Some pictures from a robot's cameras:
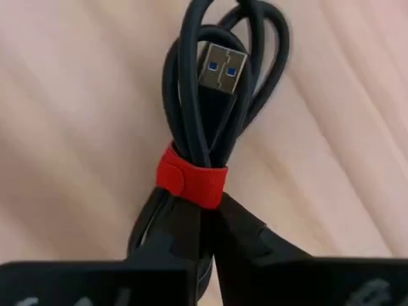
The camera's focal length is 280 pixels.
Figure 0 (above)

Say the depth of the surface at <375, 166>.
151 mm
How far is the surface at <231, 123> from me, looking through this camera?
101 mm
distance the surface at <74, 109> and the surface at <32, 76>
23 mm
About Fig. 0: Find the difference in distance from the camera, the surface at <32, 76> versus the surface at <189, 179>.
23 mm
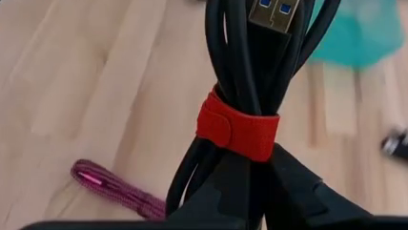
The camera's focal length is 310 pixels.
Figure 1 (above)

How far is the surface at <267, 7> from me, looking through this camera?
94 mm
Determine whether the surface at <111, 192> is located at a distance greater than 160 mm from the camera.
yes
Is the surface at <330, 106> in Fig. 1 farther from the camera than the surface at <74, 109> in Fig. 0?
yes
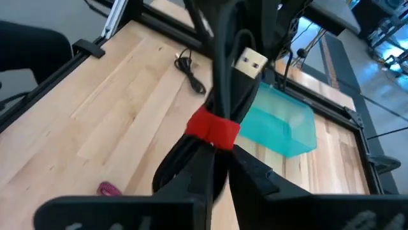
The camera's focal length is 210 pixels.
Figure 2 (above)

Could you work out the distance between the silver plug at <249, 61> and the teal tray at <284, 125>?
468 mm
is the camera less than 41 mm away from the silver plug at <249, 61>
no
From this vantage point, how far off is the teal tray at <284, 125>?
530 mm
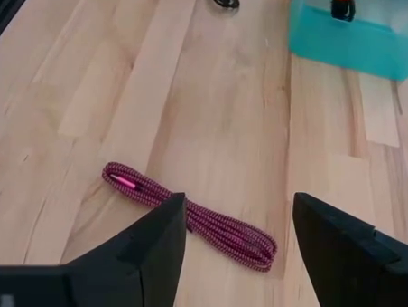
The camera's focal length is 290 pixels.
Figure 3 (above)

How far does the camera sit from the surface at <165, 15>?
378 mm
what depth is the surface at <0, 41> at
328 mm
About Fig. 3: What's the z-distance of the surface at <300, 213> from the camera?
98 mm
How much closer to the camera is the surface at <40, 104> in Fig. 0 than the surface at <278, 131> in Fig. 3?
197 mm
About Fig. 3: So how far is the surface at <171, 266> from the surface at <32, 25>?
369 mm
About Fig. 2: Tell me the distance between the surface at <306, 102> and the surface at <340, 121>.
122 mm
